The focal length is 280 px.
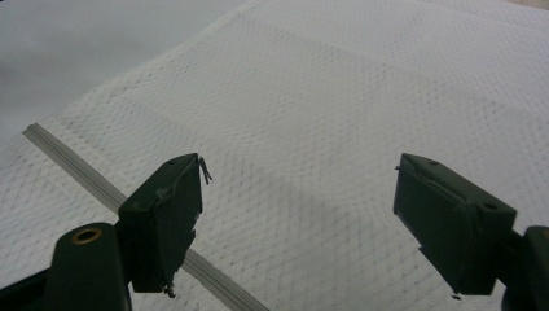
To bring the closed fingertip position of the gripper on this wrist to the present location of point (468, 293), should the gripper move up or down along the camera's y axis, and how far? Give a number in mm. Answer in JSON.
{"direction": "down", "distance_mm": 28}

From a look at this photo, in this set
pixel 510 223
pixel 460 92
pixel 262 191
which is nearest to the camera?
pixel 510 223

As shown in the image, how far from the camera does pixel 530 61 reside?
258 millimetres

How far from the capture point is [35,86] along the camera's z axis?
0.26 metres

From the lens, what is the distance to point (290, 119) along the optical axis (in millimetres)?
222

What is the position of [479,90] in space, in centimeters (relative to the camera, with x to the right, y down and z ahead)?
(17.5, -5.5, 23.7)

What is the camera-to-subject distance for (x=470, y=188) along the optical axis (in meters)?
0.07

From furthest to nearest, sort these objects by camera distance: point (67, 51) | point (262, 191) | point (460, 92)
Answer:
point (67, 51), point (460, 92), point (262, 191)

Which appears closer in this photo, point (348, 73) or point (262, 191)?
point (262, 191)

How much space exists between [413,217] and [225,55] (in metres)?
0.24

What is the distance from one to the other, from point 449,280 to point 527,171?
17.3 cm

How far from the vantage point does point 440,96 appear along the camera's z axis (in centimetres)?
23.3

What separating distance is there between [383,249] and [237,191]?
0.09 metres

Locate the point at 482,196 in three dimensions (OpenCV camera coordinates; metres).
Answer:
(0.052, 0.010, 0.070)

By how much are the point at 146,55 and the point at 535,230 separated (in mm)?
312

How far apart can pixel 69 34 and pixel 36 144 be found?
166 mm

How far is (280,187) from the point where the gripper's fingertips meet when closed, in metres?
0.07

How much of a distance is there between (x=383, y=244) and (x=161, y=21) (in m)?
0.33

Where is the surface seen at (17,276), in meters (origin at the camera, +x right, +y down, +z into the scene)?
(-0.140, 0.066, 0.153)

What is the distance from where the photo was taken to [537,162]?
0.634 feet

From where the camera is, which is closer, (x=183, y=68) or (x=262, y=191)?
(x=262, y=191)

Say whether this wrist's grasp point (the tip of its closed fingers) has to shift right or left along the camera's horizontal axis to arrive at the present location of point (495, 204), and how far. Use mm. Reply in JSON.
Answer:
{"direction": "right", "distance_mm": 44}

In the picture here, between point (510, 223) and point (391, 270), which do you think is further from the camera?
point (391, 270)

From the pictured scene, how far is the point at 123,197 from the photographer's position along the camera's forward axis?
0.18m

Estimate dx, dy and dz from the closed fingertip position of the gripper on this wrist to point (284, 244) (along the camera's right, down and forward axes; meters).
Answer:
(-0.003, 0.044, 0.047)

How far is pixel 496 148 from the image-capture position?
0.659ft

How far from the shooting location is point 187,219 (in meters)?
0.09
